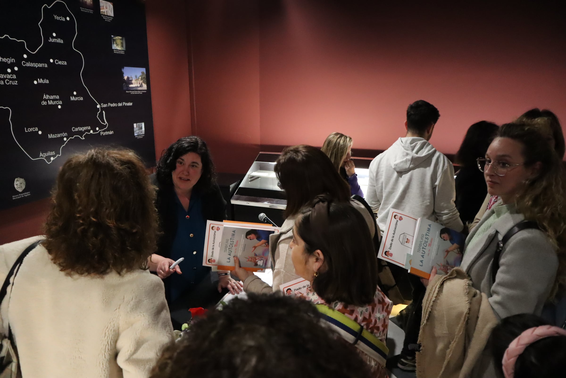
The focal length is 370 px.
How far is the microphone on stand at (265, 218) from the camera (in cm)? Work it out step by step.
Opposite edges: (261, 212), (277, 227)
Real size ≈ 11.2 cm
Size in pixels = sqrt((277 - 261)^2 + (227 - 212)^2) = 22 px
Depth = focal length * real size / size in pixels = 370 * 11.2 / 22 = 188.4 cm
